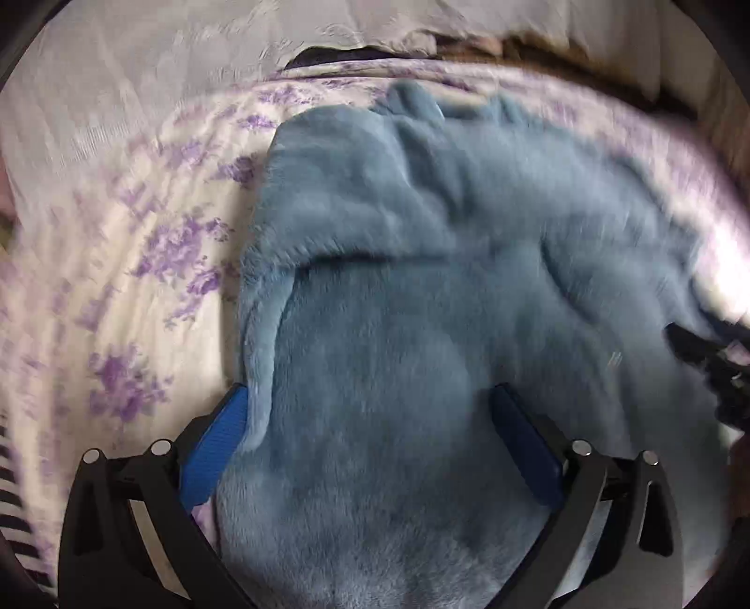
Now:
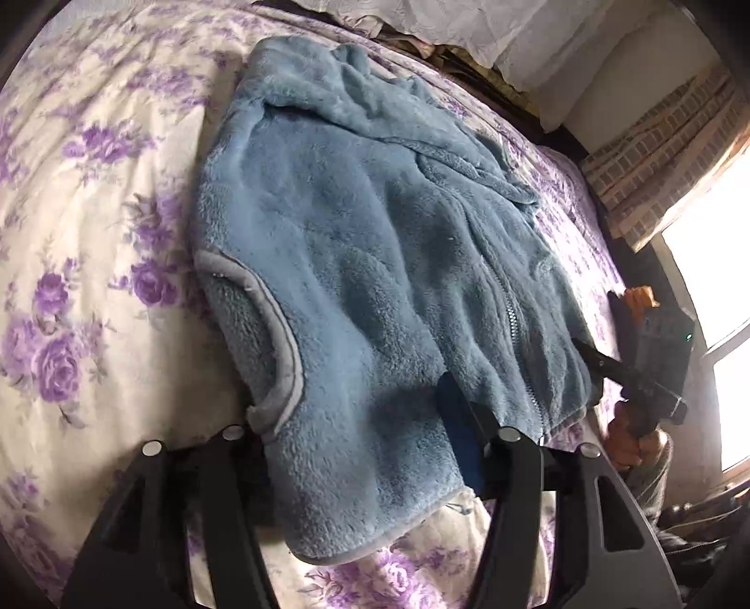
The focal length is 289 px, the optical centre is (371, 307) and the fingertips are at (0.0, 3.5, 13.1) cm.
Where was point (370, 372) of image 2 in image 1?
out of view
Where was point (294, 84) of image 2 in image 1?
[309, 225]
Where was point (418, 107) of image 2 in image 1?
[521, 151]
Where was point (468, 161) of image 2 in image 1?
[615, 220]
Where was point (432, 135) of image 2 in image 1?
[555, 208]
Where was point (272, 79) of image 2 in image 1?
[275, 233]
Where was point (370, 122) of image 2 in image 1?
[455, 236]
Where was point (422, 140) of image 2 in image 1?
[543, 219]
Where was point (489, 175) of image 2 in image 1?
[643, 236]
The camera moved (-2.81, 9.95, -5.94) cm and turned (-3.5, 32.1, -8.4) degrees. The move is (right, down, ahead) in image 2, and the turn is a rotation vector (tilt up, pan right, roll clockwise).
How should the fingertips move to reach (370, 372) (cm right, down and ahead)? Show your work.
In image 1: out of view, so can't triangulate
Estimated depth ≈ 10.3 cm
Right of the camera = (x − centre x) × depth / focal length = (370 − 371) × 10.3 / 289 = 0.0 cm
Down from the camera = (y − centre y) × depth / focal length = (372 − 307) × 10.3 / 289 = 2.3 cm
From the fingertips = (right, down, depth) − fingertips = (0.0, 2.3, 10.3) − (0.0, 3.5, 13.1) = (0.0, -1.2, -2.8) cm
Between the fingers? no
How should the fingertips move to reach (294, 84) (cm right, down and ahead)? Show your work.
In image 1: (309, 225)
Lens distortion: too large to triangulate
Estimated depth ≈ 14.7 cm
Right of the camera ≈ -5.2 cm
Down from the camera ≈ -15.2 cm
From the fingertips = (right, down, depth) − fingertips = (-5.2, -15.2, 14.7) − (0.0, 3.5, 13.1) = (-5.2, -18.7, 1.6) cm
Between the fingers? no
